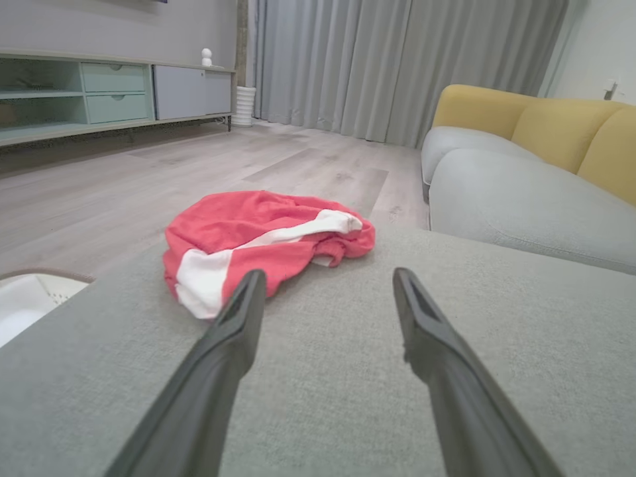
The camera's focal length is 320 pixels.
Input: what depth is the garment seen at (x=256, y=238) at
Report lengths in centimetres.
Output: 30.7
Input: between the spot at (x=81, y=266) and the spot at (x=114, y=229) which is further from camera
Output: spot at (x=114, y=229)
Input: What distance is there between the garment seen at (x=256, y=238) and the low cabinet seen at (x=50, y=93)? Report lengths in centimetres.
Output: 173.3
Input: quick check: the low cabinet seen at (x=50, y=93) or the spot at (x=450, y=173) closer to cam?
Output: spot at (x=450, y=173)
Input: hey which is further back, the spot at (x=253, y=452) or the spot at (x=612, y=70)
Output: spot at (x=612, y=70)
Input: How far away from the viewer does the spot at (x=313, y=23) sit? Report lengths in centimetres.
Output: 338.8
Input: What distance is the spot at (x=430, y=449) from the camera at? Report lengths in centimetres.
Output: 16.8
